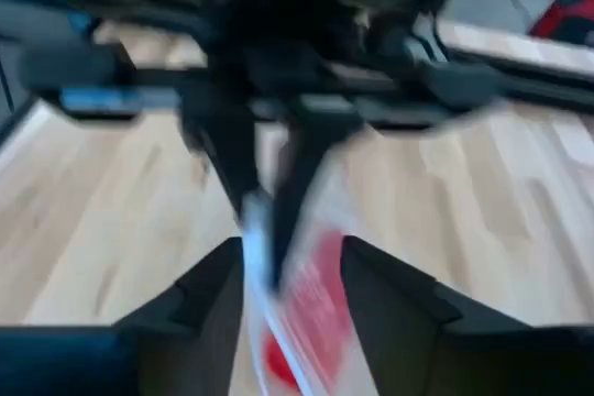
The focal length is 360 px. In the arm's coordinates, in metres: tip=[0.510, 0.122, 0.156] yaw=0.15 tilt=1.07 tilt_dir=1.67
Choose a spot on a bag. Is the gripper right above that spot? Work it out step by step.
Bag: pixel (260, 248)
Going straight down, the gripper lands at: (250, 383)
Error right in the image ≈ -0.007 m (measured parallel to the ground, though from here the point appears right of the landing spot)
Error up in the image ≈ 0.021 m
Image right, in the arm's axes = (cos(yaw), sin(yaw)) = (cos(0.15), sin(0.15)) = (0.989, 0.149)
Image up, in the arm's axes = (-sin(yaw), cos(yaw)) = (-0.149, 0.989)
Move = error right · image right + error up · image up = -0.007 · (0.989, 0.149) + 0.021 · (-0.149, 0.989) = (-0.010, 0.020) m
New position = tip + move = (0.510, 0.122) + (-0.010, 0.020) = (0.500, 0.142) m
Distance to move = √((-0.010)² + 0.020²) = 0.022 m
Lined up (within 0.02 m)? 0.022 ≥ 0.02, so no
